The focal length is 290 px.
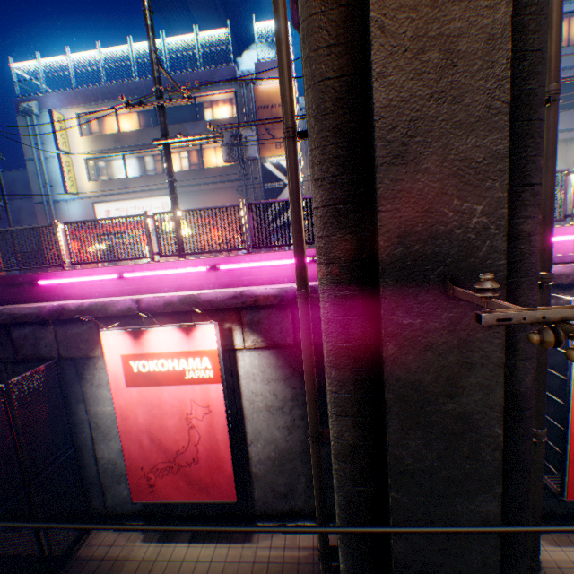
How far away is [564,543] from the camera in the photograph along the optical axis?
647 cm

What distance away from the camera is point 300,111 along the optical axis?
71.4 feet

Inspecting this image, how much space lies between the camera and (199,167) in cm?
2059

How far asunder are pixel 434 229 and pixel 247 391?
557cm

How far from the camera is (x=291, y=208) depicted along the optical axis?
4551 mm

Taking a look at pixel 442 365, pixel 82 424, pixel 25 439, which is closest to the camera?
pixel 442 365

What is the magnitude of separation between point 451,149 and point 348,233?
5.04 ft

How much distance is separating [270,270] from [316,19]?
14.7 feet

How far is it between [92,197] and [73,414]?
59.6 feet

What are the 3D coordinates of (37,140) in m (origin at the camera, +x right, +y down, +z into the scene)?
(-17.62, -10.35, 20.25)

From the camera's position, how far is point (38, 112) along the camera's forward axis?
19750 mm

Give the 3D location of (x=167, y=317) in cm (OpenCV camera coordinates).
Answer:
(-288, 74, 690)

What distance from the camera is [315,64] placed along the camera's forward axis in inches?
149

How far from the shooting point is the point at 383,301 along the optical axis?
12.3ft

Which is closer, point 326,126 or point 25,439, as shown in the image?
point 326,126

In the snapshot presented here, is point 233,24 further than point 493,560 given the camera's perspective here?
Yes

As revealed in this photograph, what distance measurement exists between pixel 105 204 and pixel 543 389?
81.5 feet

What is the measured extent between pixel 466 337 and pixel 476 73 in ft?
10.2

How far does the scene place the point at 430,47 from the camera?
128 inches

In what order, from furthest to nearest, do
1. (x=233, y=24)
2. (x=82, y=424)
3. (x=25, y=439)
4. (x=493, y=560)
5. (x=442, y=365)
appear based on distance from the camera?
1. (x=233, y=24)
2. (x=82, y=424)
3. (x=25, y=439)
4. (x=493, y=560)
5. (x=442, y=365)

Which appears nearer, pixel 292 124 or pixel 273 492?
pixel 292 124

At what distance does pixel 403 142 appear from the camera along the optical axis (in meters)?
3.44

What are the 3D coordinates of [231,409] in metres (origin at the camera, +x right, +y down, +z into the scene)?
(-1.38, 3.06, 7.18)
